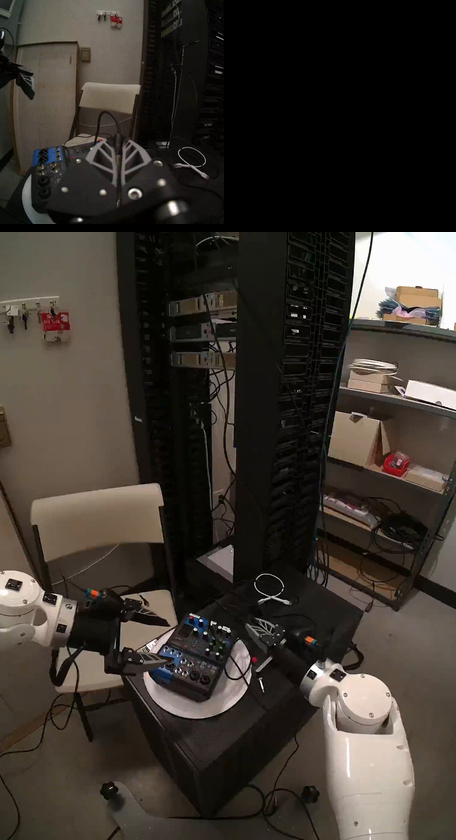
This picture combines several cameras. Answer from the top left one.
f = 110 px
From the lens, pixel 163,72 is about 93.4 cm away.
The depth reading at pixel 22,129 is 93.1 cm.
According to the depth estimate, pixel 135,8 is 87.8 cm from the camera.
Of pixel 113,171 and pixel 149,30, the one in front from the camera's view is pixel 113,171.
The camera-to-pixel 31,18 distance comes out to 83.1 cm.
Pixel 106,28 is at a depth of 92.8 cm.
